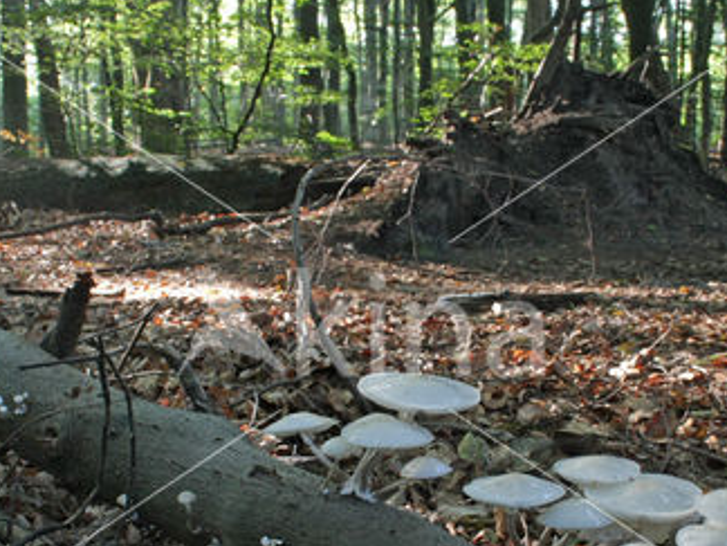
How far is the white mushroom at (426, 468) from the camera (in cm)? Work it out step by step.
Edges: (400, 473), (452, 468)
Real size ≈ 11.7 cm
Size in pixels = √((452 − 400)² + (473 − 468)²) = 52 px
Focal length ≈ 800 px
Depth = focal length × real size / size in pixels = 800 × 11.7 / 52 = 180.0 cm
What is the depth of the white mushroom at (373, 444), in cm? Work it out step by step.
Edges: (341, 492), (418, 424)
Real size ≈ 20.9 cm
Size in pixels = √((418 − 341)² + (492 − 424)²) = 103 px
Depth = focal length × real size / size in pixels = 800 × 20.9 / 103 = 162.3 cm
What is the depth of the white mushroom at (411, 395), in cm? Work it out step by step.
Edges: (357, 390), (480, 397)
Real size ≈ 26.2 cm
Size in pixels = √((480 − 357)² + (397 − 390)²) = 123 px
Depth = focal length × real size / size in pixels = 800 × 26.2 / 123 = 170.4 cm
